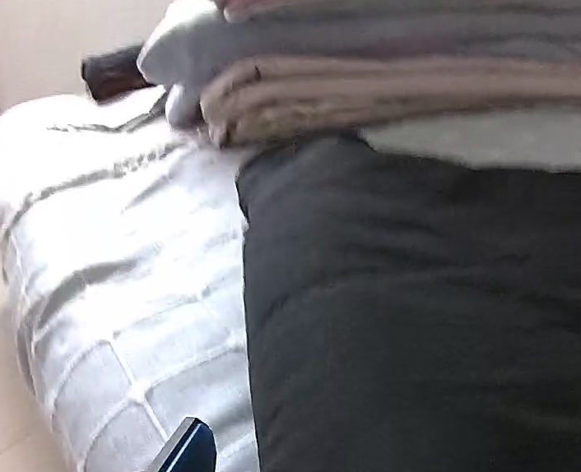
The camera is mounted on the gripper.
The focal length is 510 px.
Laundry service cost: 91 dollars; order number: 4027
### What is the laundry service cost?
91 dollars

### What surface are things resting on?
A bed with a pale, grid-patterned cover

### Work out how far the bed seen at (105,277) is from the camera's viewpoint. In cm, please.
44.5cm

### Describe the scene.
A large piece of black fabric lies on a bed with a pale, grid-patterned cover. Behind it is a stack of folded grey and pinkish-beige textiles, with a small dark object to the left of the stack. The left side of the picture is brightly lit.

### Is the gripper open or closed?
It's not possible to tell, because only one dark tip shows at the bottom edge.

